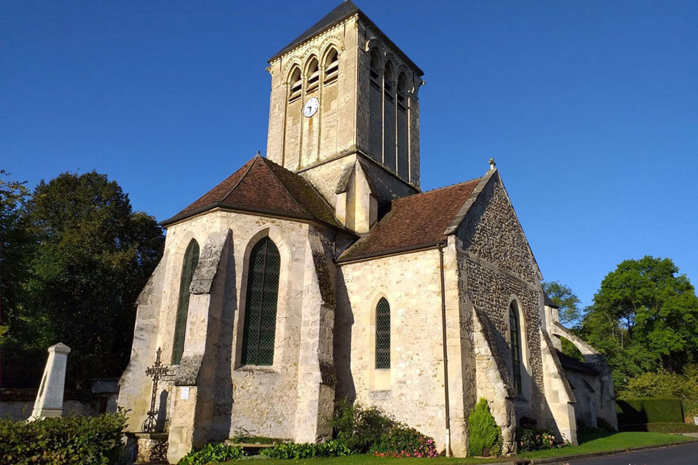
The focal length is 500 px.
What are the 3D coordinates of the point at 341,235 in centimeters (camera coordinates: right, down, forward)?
(-27, 12, 1850)

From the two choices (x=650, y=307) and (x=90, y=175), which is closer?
(x=90, y=175)

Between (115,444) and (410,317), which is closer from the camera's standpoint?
(115,444)

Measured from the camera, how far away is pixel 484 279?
1647 centimetres

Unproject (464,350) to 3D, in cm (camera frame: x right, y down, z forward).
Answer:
(327, 335, 1427)

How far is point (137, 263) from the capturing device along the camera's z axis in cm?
2794

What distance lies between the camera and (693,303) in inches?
1459

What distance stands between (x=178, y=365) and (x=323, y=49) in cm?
1613

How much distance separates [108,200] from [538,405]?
80.2 feet

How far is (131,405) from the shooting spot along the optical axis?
15.5m

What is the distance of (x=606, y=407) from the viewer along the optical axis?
27.6 m

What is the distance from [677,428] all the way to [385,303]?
23992 mm

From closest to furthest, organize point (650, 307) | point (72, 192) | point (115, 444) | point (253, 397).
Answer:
point (115, 444), point (253, 397), point (72, 192), point (650, 307)

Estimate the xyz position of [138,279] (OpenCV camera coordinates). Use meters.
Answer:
(-11.27, 2.50, 26.94)

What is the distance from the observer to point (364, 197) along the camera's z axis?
64.1 ft

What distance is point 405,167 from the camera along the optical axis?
2466 centimetres

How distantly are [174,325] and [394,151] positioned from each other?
1294 centimetres

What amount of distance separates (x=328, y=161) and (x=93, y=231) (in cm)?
1386

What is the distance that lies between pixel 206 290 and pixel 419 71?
1805 cm

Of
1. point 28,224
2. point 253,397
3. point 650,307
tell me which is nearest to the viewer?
point 253,397

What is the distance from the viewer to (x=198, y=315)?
46.8ft

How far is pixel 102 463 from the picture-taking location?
10305 millimetres

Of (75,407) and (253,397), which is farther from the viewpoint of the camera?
(75,407)
